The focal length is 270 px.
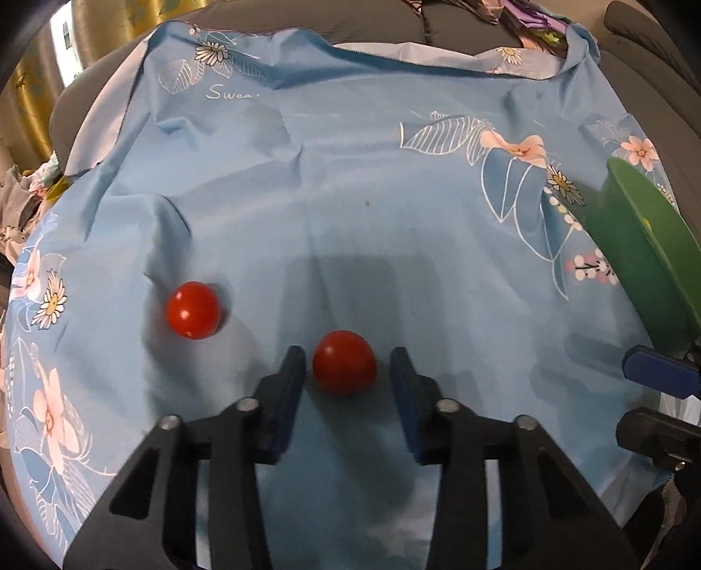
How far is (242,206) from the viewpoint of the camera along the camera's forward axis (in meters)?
0.175

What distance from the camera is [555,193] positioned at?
205 millimetres

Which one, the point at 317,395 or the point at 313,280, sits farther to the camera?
the point at 313,280

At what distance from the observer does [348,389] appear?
0.109 m

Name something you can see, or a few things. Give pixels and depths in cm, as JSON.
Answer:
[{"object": "blue cloth", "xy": [351, 197], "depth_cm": 18.9}, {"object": "red tomato", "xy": [344, 362], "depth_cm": 11.0}]

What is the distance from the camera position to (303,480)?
0.100 metres

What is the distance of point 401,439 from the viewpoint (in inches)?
4.37

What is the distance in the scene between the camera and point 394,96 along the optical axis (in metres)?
0.296

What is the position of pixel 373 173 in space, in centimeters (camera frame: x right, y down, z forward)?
(1.7, -8.7, 19.4)

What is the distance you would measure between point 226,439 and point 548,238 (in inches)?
8.60

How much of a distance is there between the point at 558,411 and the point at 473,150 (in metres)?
0.214

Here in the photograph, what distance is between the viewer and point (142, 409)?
3.31 inches

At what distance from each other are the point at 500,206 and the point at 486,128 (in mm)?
91

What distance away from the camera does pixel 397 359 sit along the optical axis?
107 millimetres

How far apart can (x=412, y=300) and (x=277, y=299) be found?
76 mm

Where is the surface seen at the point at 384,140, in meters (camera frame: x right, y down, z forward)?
(0.026, -0.116, 0.191)

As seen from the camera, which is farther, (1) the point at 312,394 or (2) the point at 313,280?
(2) the point at 313,280

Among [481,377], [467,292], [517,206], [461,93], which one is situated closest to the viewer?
[481,377]
